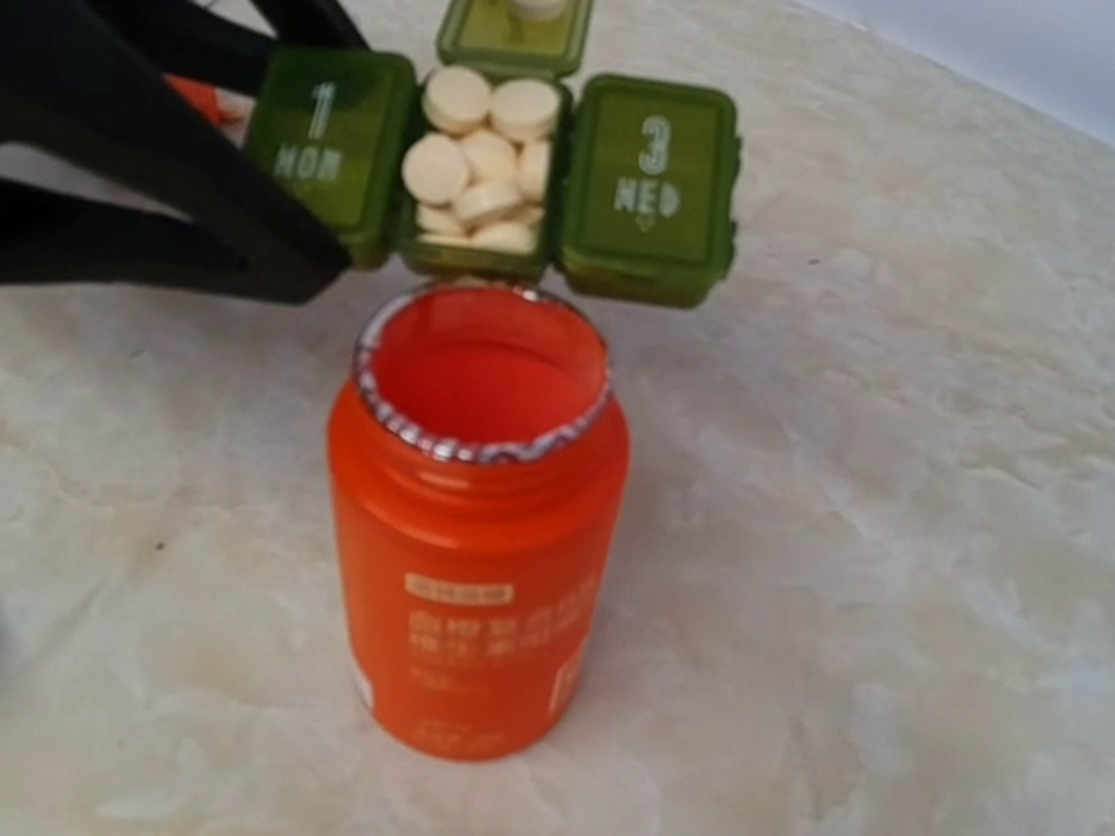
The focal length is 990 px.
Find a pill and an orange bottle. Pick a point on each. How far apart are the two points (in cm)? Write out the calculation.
Pill: at (436, 171), depth ≈ 16.5 cm
Orange bottle: at (527, 442), depth ≈ 14.8 cm
Offset in the image plane ≈ 4.8 cm
Depth offset = 16.5 - 14.8 = 1.7 cm
Distance = sqrt(offset in the image plane^2 + depth offset^2) = sqrt(4.8^2 + 1.7^2) = 5.1 cm
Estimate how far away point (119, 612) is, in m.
0.230
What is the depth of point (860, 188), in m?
0.394
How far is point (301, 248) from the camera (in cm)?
15.7
